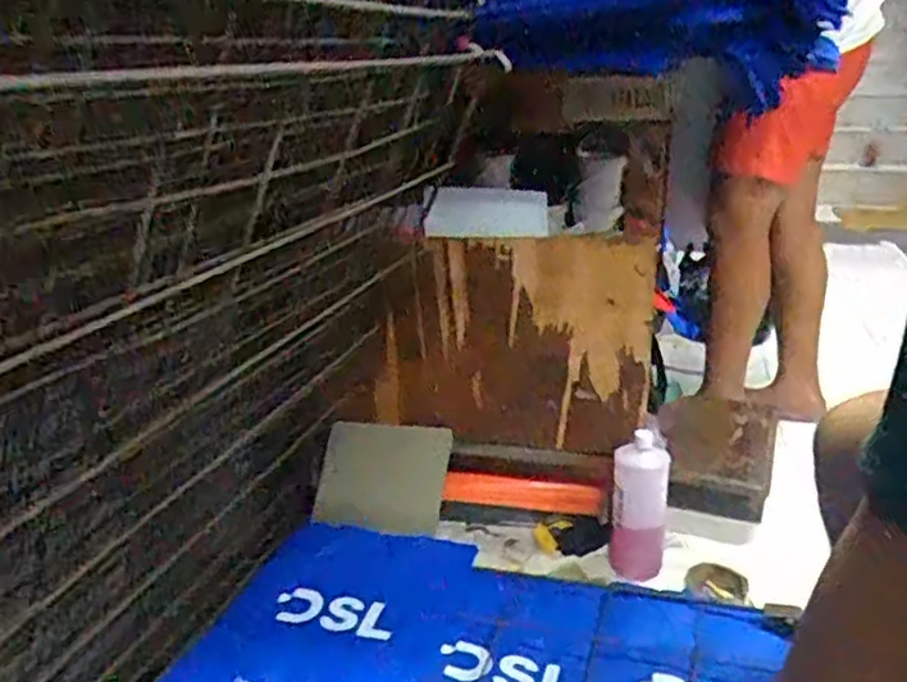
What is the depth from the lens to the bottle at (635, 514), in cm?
128.7
